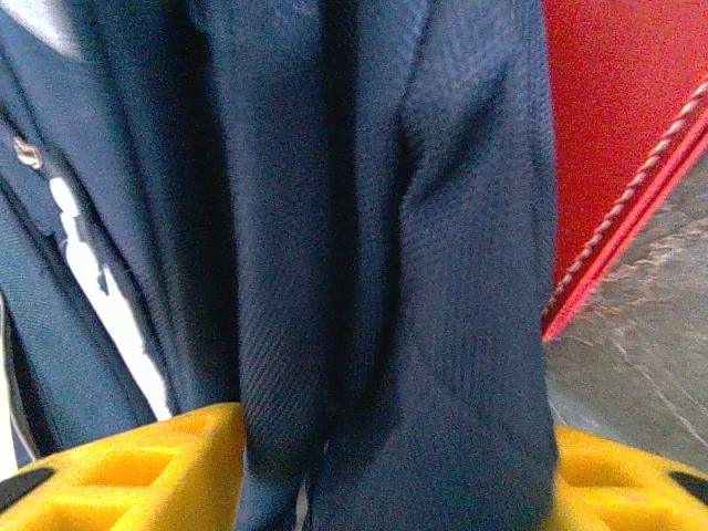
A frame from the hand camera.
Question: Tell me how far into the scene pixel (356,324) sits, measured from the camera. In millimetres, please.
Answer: 79

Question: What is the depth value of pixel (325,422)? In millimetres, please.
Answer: 86

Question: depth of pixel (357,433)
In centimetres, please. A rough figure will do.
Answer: 8

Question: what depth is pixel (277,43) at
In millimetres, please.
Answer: 68

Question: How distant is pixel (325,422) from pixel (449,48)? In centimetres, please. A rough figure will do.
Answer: 7

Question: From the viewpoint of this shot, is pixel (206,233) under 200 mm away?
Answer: yes

